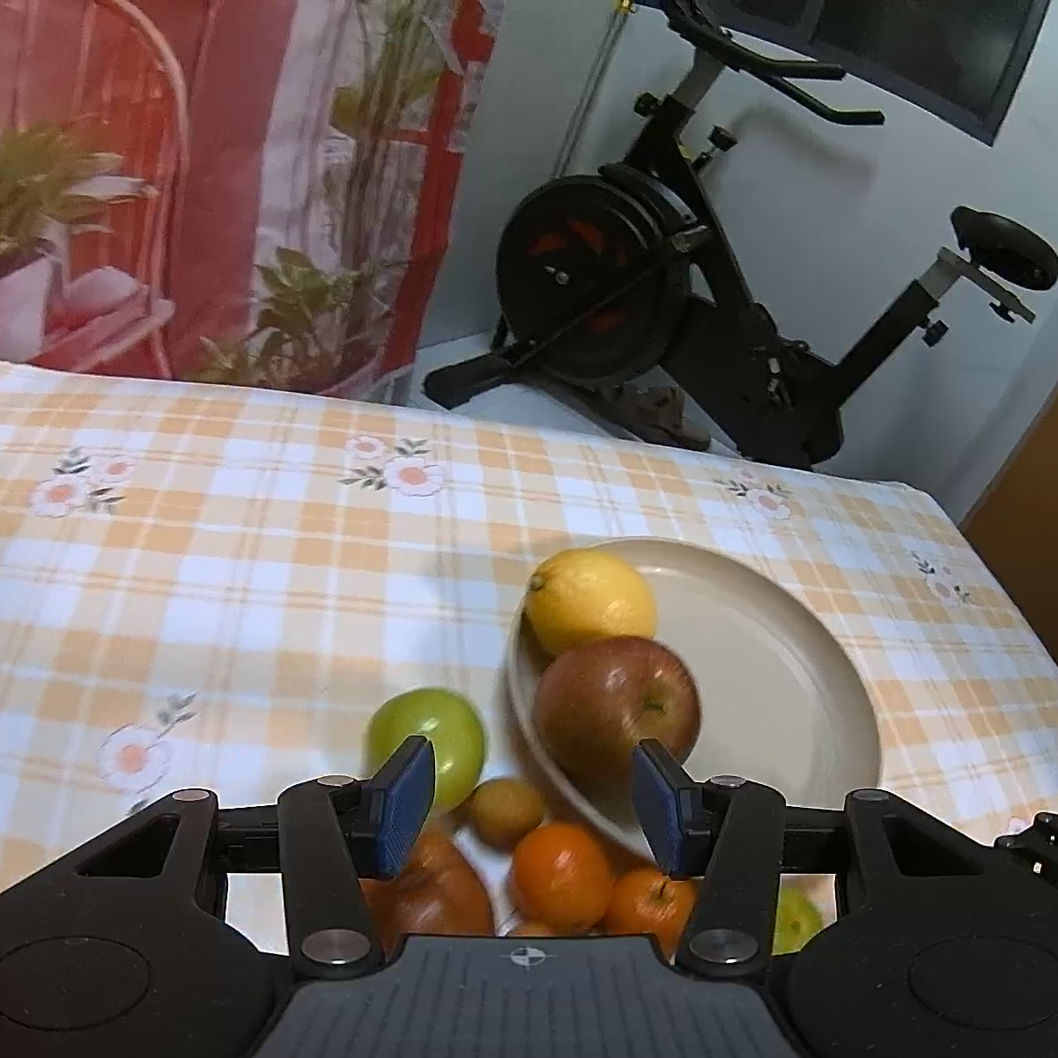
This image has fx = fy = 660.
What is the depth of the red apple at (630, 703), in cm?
25.4
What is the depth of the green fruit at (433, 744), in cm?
24.1
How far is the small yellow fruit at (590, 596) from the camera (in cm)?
29.1
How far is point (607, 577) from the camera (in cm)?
27.8
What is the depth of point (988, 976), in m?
0.043
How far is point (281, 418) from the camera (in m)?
0.395
